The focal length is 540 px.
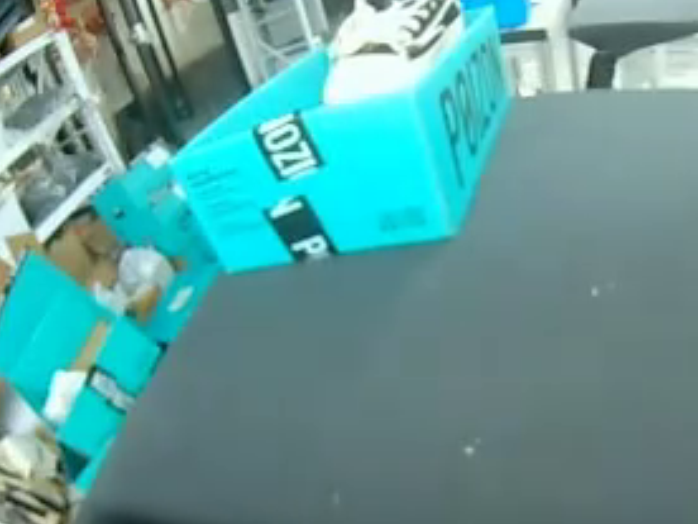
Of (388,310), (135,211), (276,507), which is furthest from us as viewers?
(135,211)

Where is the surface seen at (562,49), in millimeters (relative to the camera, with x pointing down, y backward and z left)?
(-624, -1345, -536)

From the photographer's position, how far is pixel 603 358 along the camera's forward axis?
0.327 meters

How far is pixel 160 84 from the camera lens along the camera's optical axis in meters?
3.244

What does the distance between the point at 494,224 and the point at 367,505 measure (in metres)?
0.303

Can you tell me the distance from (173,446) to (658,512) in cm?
38.7

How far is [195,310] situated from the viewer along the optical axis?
60.6 cm

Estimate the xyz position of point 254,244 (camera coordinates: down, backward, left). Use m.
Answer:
(-0.023, -0.590, 0.106)

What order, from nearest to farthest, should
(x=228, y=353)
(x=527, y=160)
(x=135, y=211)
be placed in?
(x=228, y=353) < (x=527, y=160) < (x=135, y=211)

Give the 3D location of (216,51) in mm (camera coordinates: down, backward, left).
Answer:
(-1522, -3608, 1051)

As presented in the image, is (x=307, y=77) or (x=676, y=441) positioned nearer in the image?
(x=676, y=441)

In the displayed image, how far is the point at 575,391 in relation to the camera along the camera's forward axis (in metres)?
0.315

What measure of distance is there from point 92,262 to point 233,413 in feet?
6.063

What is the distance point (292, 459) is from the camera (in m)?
0.368

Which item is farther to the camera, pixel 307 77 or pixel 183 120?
pixel 183 120

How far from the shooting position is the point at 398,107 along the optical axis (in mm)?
444

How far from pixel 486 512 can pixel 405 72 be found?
0.399 m

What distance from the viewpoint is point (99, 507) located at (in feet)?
1.381

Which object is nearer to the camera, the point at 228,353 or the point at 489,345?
the point at 489,345

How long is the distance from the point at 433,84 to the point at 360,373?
10.22 inches

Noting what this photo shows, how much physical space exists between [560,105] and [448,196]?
0.344 metres

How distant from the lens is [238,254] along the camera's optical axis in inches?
23.94

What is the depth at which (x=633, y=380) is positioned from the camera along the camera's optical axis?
0.302 m
